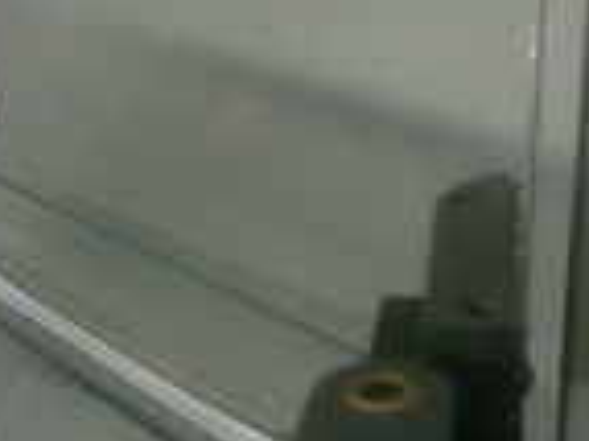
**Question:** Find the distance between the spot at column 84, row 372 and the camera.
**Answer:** It's about 16.9 cm away.

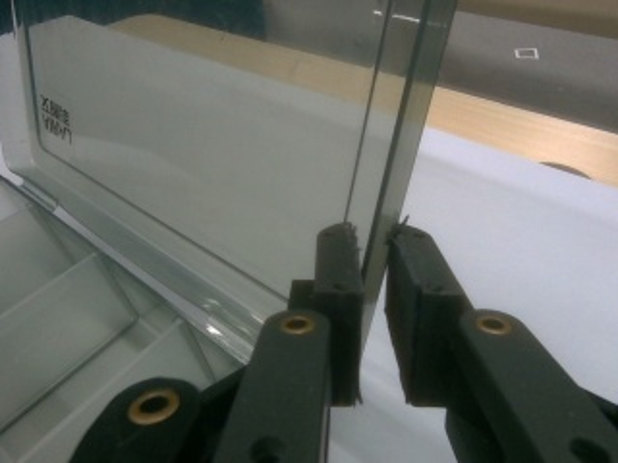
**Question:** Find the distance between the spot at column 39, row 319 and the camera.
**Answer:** It's about 14.4 cm away.

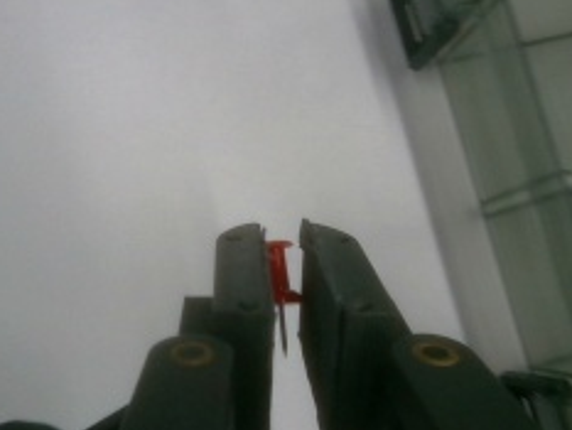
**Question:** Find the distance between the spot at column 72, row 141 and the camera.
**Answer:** It's about 15.4 cm away.

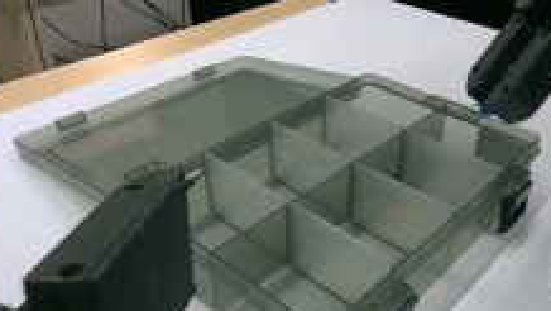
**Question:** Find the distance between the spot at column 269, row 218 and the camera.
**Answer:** It's about 25.4 cm away.

